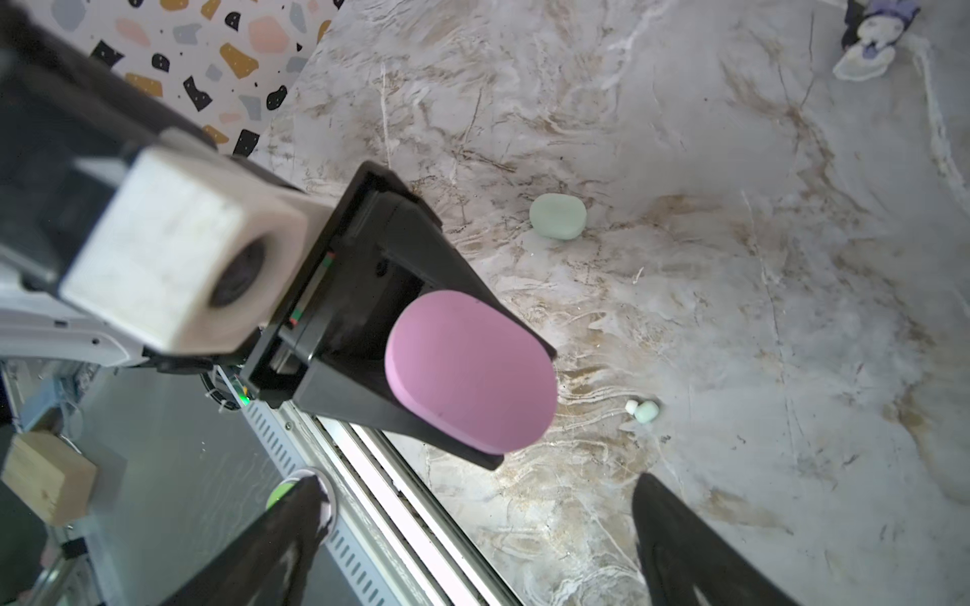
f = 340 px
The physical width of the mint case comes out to 5.9 centimeters.
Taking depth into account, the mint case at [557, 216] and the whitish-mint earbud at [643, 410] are 19.4 centimeters apart.
